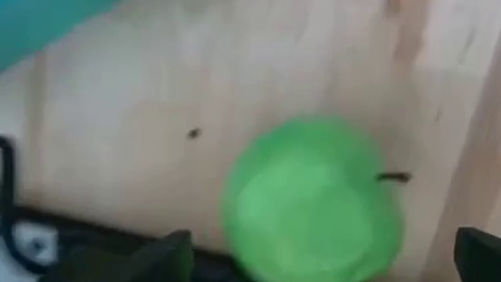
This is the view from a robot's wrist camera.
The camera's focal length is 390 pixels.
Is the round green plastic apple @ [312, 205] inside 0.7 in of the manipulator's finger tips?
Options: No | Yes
No
